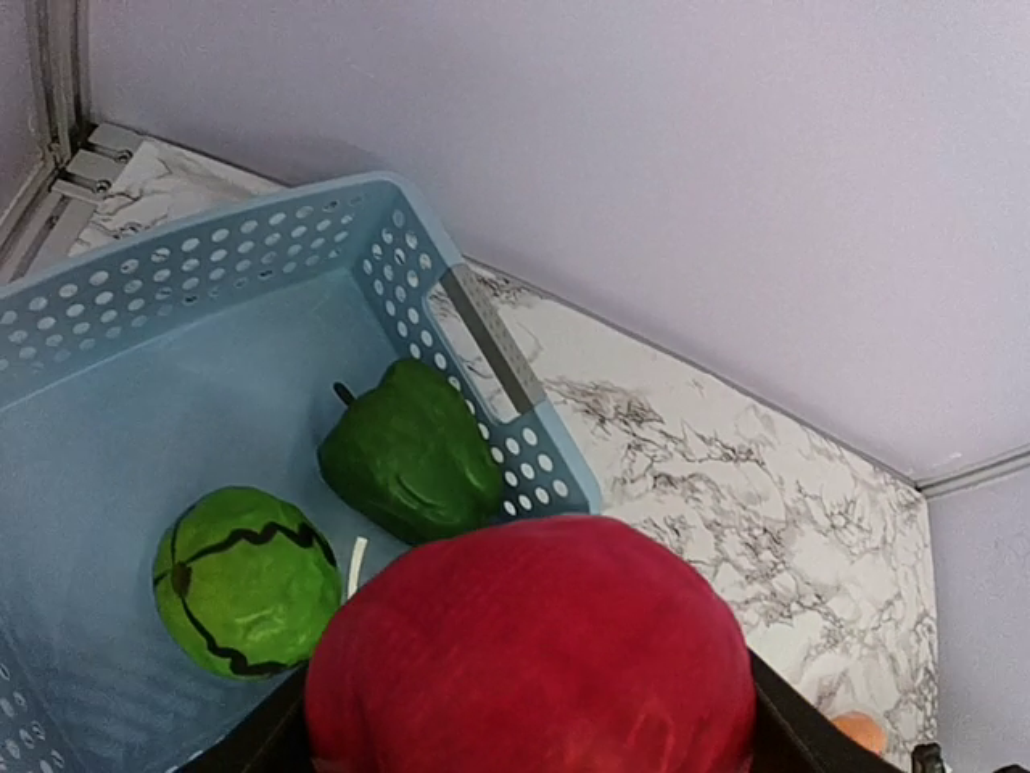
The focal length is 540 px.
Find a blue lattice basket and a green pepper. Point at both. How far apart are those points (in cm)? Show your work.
Blue lattice basket: at (169, 363), depth ≈ 24.4 cm
Green pepper: at (406, 458), depth ≈ 23.5 cm
Offset in the image plane ≈ 14.2 cm
Depth offset = 24.4 − 23.5 = 0.9 cm
Total distance = √(offset in the image plane² + depth offset²) = √(14.2² + 0.9²) = 14.2 cm
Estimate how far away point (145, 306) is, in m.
0.217
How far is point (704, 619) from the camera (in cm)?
6.8
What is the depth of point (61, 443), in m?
0.200
